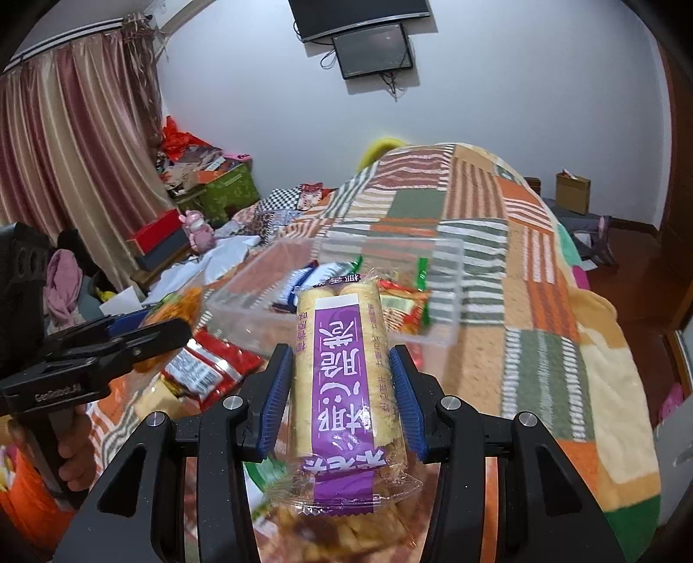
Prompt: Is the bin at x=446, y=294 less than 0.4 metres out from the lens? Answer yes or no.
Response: Yes

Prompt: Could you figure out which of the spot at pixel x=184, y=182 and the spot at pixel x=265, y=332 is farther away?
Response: The spot at pixel x=184, y=182

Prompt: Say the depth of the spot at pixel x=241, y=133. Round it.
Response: 1.59 metres

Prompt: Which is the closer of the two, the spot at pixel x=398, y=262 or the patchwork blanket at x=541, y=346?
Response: The patchwork blanket at x=541, y=346

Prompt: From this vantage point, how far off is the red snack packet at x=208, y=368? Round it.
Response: 0.25 metres

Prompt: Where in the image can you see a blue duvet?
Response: I don't see a blue duvet.

